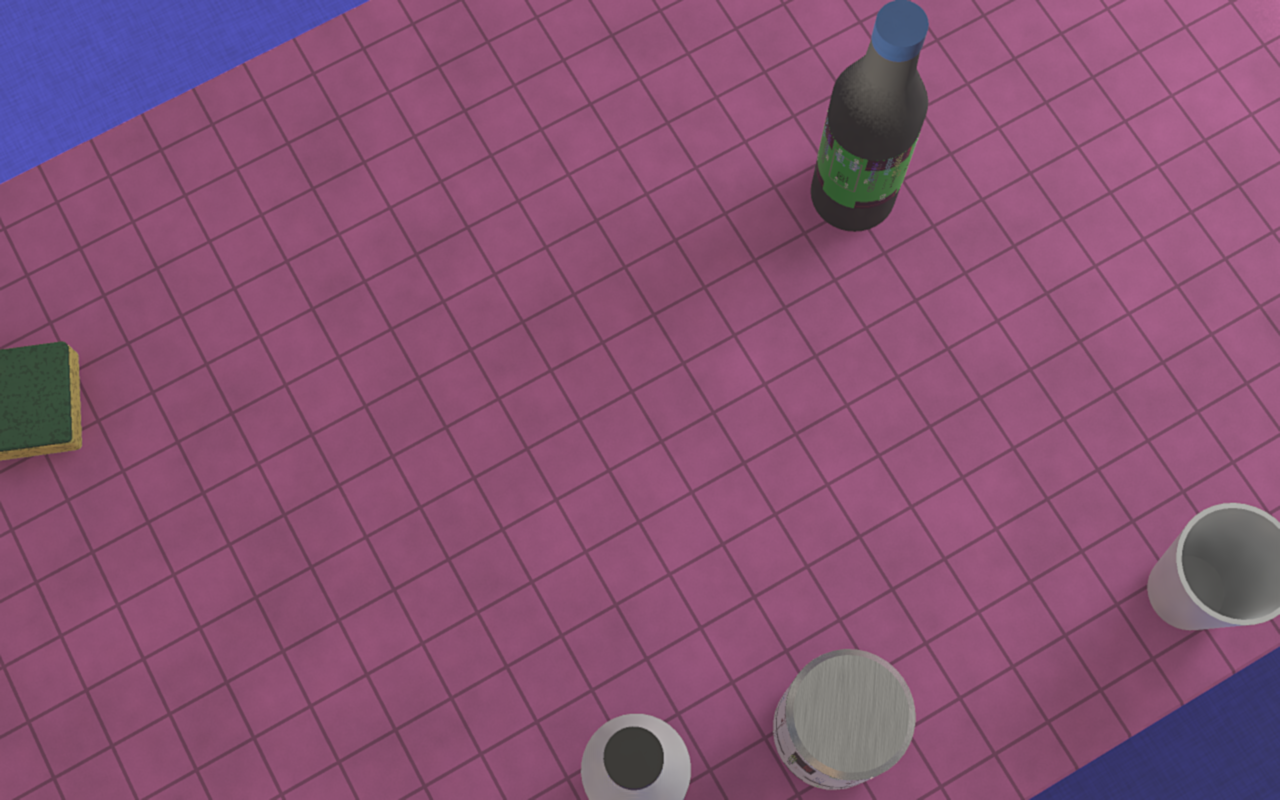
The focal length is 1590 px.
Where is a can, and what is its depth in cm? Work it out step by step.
Location: (844, 719)
Endpoints: (798, 675), (890, 767)
Size in pixels = √((890 - 798)² + (767 - 675)²) = 130 px
True size ≈ 7.3 cm
Depth = focal length · true size / size in pixels = 1590 · 7.3 / 130 = 89.3 cm
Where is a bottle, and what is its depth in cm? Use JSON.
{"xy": [636, 761], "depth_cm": 78.0}
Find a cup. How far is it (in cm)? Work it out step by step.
Location: (1220, 570)
Endpoints: (1214, 506), (1214, 627)
Size in pixels = 627 - 506 = 121 px
True size ≈ 7.3 cm
Depth = focal length · true size / size in pixels = 1590 · 7.3 / 121 = 95.9 cm
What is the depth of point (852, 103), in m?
0.96
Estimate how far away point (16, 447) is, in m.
1.04
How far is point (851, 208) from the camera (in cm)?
107.1
